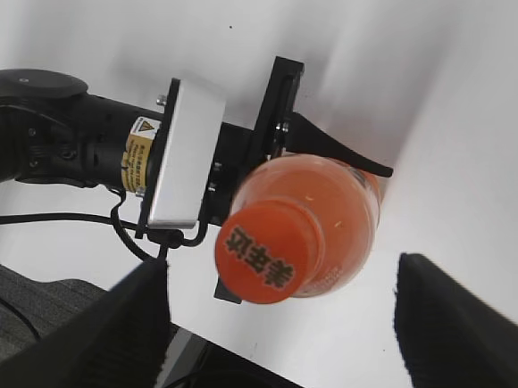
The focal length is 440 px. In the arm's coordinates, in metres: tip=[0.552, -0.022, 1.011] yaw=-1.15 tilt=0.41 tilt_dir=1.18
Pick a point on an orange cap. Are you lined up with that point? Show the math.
Orange cap: at (269, 243)
Where the gripper would land: (289, 282)
Offset right in the image ~ -0.006 m
Offset up in the image ~ 0.011 m
Image right, in the arm's axes = (cos(yaw), sin(yaw)) = (cos(-1.15), sin(-1.15)) = (0.408, -0.913)
Image up, in the arm's axes = (-sin(yaw), cos(yaw)) = (0.913, 0.408)
Move = offset right * image right + offset up * image up = -0.006 * (0.408, -0.913) + 0.011 * (0.913, 0.408) = (0.008, 0.010) m
Target = tip + move = (0.552, -0.022) + (0.008, 0.010) = (0.560, -0.012) m
Length of the move = sqrt(0.008**2 + 0.010**2) = 0.013 m
Lined up (within 0.02 m)? 0.013 < 0.02, so yes
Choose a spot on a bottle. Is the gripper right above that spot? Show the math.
Bottle: at (296, 235)
Where the gripper would land: (289, 282)
Offset right in the image ~ 0.002 m
Offset up in the image ~ 0.013 m
Image right, in the arm's axes = (cos(yaw), sin(yaw)) = (cos(-1.15), sin(-1.15)) = (0.408, -0.913)
Image up, in the arm's axes = (-sin(yaw), cos(yaw)) = (0.913, 0.408)
Move = offset right * image right + offset up * image up = 0.002 * (0.408, -0.913) + 0.013 * (0.913, 0.408) = (0.013, 0.003) m
Target = tip + move = (0.552, -0.022) + (0.013, 0.003) = (0.565, -0.019) m
Length of the move = sqrt(0.013**2 + 0.003**2) = 0.013 m
Lined up (within 0.02 m)? 0.013 < 0.02, so yes
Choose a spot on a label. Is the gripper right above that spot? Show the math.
Label: at (144, 129)
Where the gripper would land: (289, 282)
Offset right in the image ~ -0.126 m
Offset up in the image ~ 0.048 m
Image right, in the arm's axes = (cos(yaw), sin(yaw)) = (cos(-1.15), sin(-1.15)) = (0.408, -0.913)
Image up, in the arm's axes = (-sin(yaw), cos(yaw)) = (0.913, 0.408)
Move = offset right * image right + offset up * image up = -0.126 * (0.408, -0.913) + 0.048 * (0.913, 0.408) = (-0.008, 0.135) m
Target = tip + move = (0.552, -0.022) + (-0.008, 0.135) = (0.544, 0.113) m
Length of the move = sqrt((-0.008)**2 + 0.135**2) = 0.135 m
Lined up (within 0.02 m)? 0.135 >= 0.02, so no
